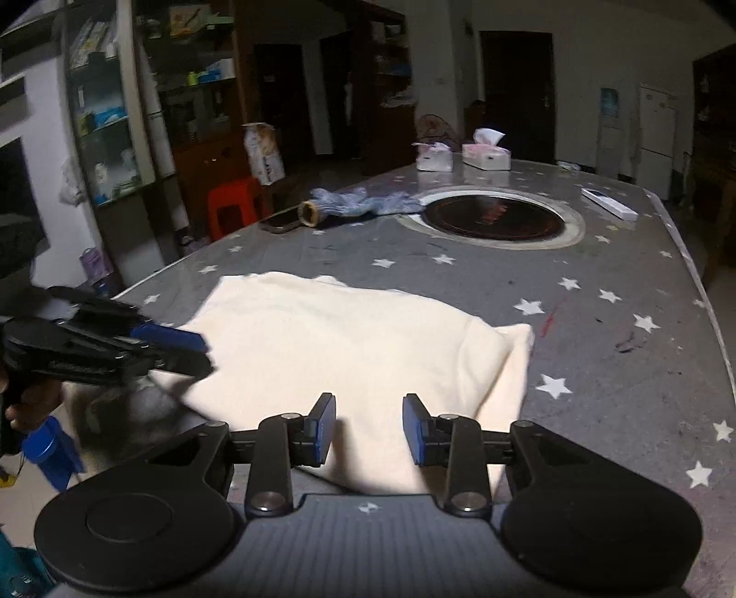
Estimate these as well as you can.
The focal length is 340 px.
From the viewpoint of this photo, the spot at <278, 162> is 219 centimeters away.
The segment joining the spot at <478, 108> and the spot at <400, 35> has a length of 140 centimeters.
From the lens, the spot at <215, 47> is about 178 centimeters away.
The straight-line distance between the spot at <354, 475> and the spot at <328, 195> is 46 centimeters.
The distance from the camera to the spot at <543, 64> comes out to 319 centimeters.
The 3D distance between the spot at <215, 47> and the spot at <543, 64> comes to 402 centimeters.
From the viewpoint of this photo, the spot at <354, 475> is 16 centimeters away.
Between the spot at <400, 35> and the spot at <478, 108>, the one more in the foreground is the spot at <400, 35>.
